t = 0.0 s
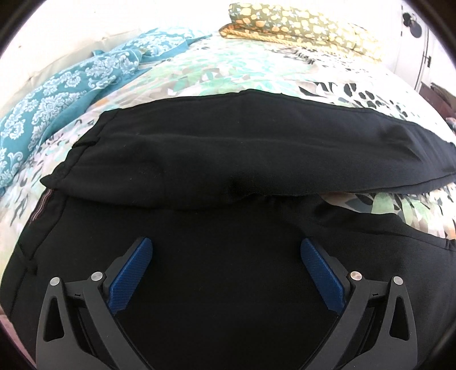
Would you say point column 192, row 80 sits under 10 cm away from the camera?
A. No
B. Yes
A. No
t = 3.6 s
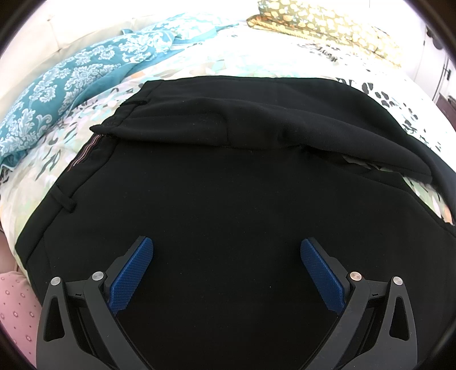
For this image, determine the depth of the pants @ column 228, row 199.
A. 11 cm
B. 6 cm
A. 11 cm
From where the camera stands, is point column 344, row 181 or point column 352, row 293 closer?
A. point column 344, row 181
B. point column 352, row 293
B. point column 352, row 293
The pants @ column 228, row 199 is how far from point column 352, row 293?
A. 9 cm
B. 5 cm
A. 9 cm
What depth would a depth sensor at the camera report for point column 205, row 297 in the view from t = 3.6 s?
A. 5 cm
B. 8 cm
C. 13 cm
B. 8 cm
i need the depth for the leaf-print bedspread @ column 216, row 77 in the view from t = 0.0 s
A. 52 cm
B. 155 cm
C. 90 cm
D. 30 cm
D. 30 cm
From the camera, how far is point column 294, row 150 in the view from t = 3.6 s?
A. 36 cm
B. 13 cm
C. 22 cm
B. 13 cm
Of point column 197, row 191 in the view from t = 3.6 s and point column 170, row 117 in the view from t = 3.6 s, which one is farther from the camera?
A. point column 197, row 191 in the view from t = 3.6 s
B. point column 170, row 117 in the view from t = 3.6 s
B. point column 170, row 117 in the view from t = 3.6 s
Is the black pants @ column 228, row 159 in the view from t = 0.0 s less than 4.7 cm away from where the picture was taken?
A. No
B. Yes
A. No
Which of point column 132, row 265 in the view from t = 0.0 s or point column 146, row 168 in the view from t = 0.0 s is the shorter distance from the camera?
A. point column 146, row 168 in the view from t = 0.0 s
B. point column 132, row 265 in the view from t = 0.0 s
B. point column 132, row 265 in the view from t = 0.0 s
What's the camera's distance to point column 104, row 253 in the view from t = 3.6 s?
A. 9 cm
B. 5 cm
A. 9 cm
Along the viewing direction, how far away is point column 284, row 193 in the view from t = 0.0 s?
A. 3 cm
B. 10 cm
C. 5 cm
B. 10 cm
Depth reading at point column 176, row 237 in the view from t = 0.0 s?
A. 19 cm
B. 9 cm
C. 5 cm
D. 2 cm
B. 9 cm
